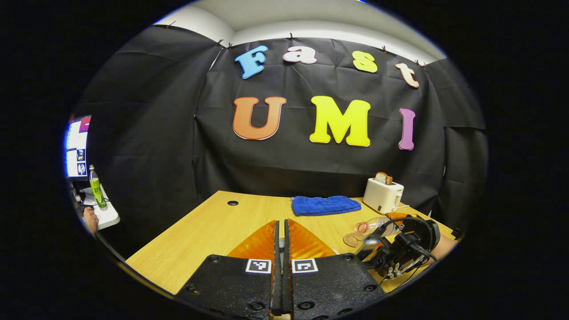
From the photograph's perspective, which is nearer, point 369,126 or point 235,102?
point 369,126

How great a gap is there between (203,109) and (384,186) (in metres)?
1.073

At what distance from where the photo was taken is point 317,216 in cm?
52.6

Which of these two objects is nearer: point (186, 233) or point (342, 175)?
point (186, 233)

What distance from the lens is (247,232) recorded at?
0.387 meters

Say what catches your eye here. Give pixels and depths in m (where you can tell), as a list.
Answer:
- bench (209,231): 0.348 m
- coaster (353,240): 0.343 m
- bottle (373,226)

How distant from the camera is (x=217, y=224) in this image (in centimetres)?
39.7

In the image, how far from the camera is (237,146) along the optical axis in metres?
0.722

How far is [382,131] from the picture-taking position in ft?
2.031

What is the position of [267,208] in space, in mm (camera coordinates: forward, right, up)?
(575, -61, -225)

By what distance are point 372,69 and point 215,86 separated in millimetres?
1052

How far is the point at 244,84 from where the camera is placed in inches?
29.19

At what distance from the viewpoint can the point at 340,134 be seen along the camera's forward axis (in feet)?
2.183

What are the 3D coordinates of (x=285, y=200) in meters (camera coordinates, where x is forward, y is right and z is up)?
(0.689, 0.015, -0.217)

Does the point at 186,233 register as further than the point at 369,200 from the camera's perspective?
No

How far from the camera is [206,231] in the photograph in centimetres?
34.2

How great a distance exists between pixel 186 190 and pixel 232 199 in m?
0.330

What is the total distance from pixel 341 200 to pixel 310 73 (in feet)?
2.665
